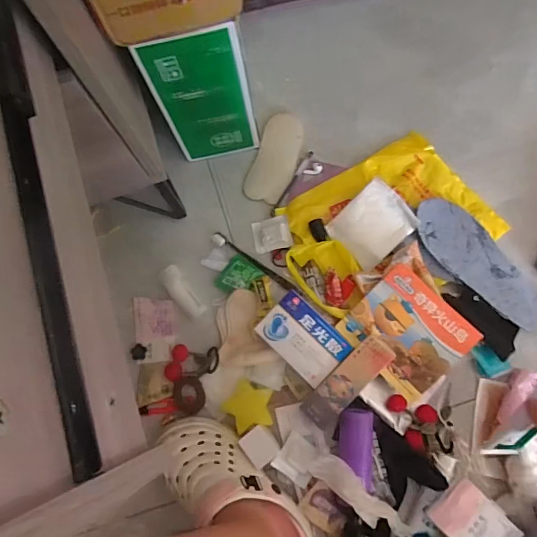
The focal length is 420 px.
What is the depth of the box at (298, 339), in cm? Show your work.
Edges: (272, 308), (334, 369)
Real span ≈ 12.2 cm
Apparent span = √((334 − 272)² + (369 − 308)²) = 87 px
Distance from the camera = focal length × real span ÷ apparent span = 420 × 12.2 ÷ 87 = 58.9 cm
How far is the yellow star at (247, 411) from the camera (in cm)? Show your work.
Edges: (242, 380), (242, 435)
Real span ≈ 8.0 cm
Apparent span = 435 − 380 = 55 px
Distance from the camera = focal length × real span ÷ apparent span = 420 × 8.0 ÷ 55 = 61.1 cm
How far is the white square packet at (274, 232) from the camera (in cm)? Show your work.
Edges: (253, 240), (290, 231)
Real span ≈ 6.2 cm
Apparent span = √((290 − 253)² + (240 − 231)²) = 38 px
Distance from the camera = focal length × real span ÷ apparent span = 420 × 6.2 ÷ 38 = 68.5 cm
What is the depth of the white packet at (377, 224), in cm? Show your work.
Edges: (400, 196), (347, 249)
Real span ≈ 11.9 cm
Apparent span = √((400 − 347)² + (249 − 196)²) = 75 px
Distance from the camera = focal length × real span ÷ apparent span = 420 × 11.9 ÷ 75 = 66.6 cm
